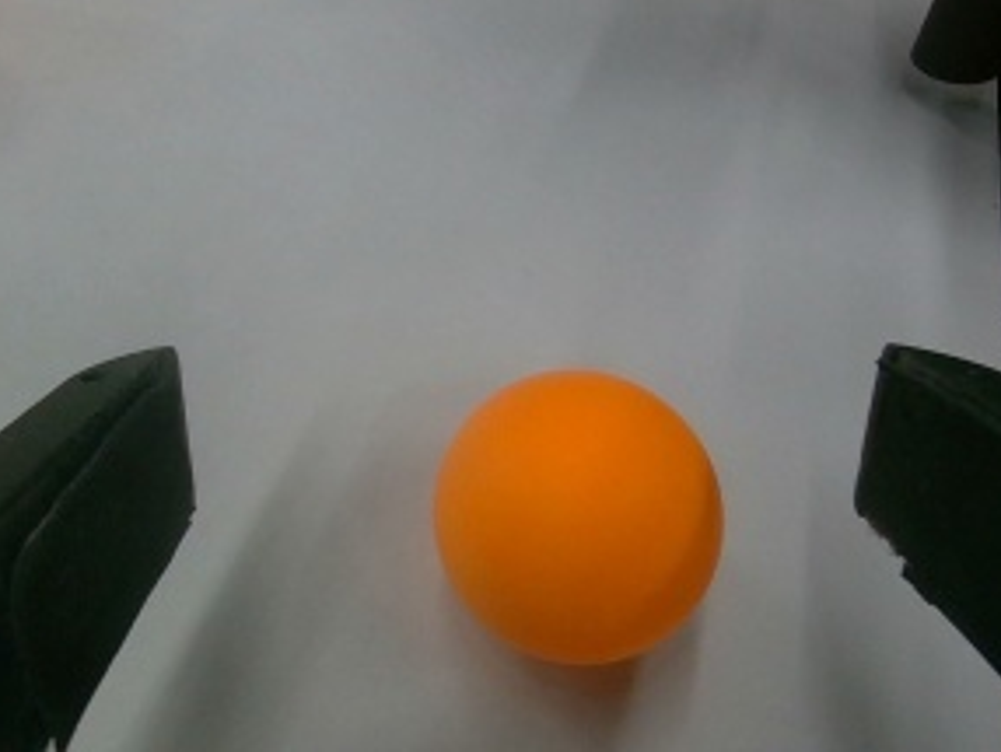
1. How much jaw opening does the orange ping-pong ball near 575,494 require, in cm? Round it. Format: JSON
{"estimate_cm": 4}
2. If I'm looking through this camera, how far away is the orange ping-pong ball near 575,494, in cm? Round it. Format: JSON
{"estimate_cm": 9}
